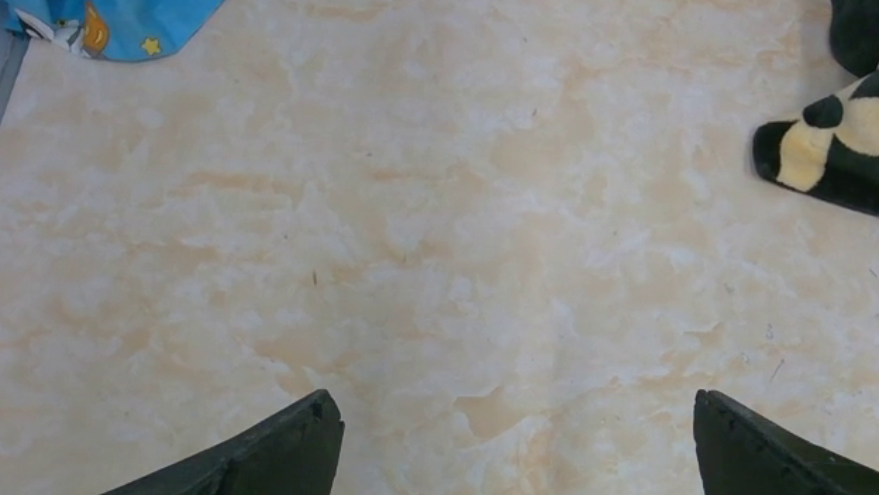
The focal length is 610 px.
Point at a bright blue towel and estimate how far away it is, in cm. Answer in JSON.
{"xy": [104, 24], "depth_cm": 38.6}
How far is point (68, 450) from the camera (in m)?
0.333
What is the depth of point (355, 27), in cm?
42.7
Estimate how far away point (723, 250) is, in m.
0.405
